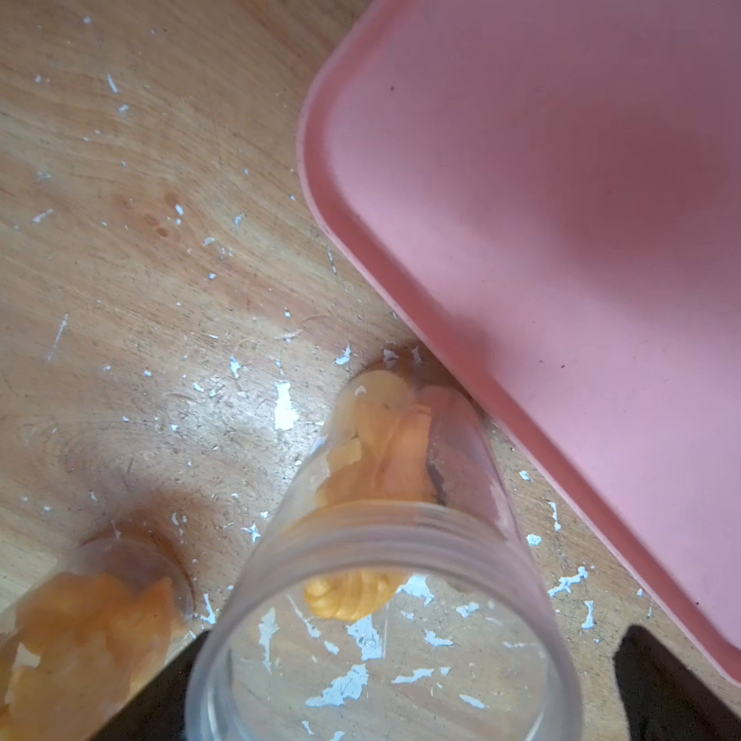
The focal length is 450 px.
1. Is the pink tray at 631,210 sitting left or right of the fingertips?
Right.
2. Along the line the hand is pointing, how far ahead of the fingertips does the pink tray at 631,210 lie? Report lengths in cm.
Approximately 10.9 cm.
